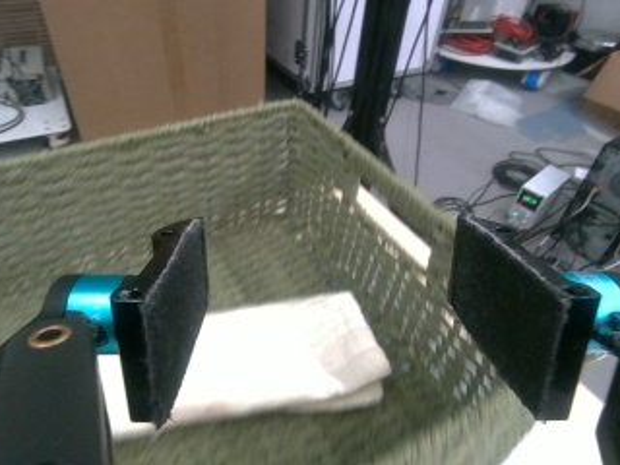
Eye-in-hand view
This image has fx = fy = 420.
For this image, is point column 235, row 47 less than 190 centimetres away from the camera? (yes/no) Yes.
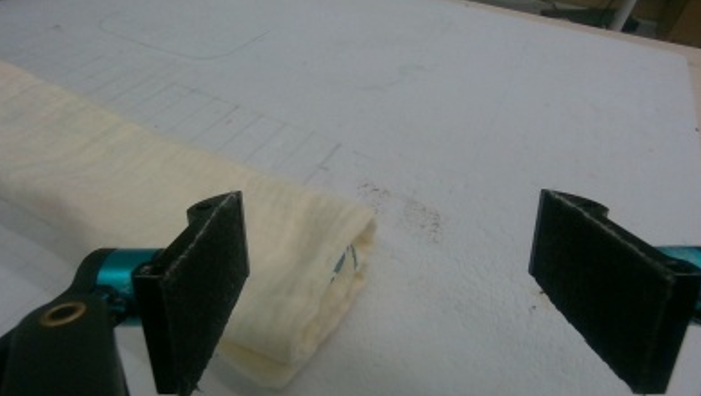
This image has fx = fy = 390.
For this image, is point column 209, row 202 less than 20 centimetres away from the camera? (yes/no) Yes.
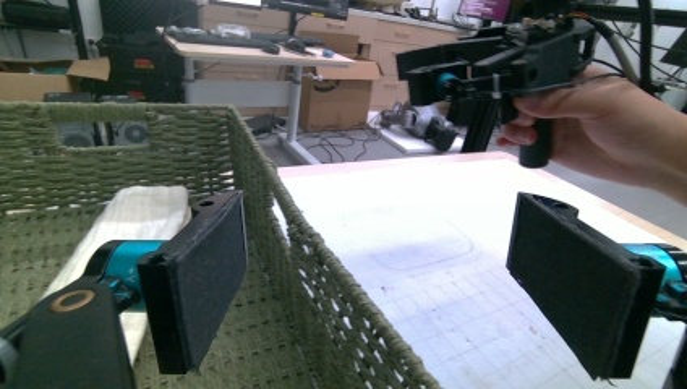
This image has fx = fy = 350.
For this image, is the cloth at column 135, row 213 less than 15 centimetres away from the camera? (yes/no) No.
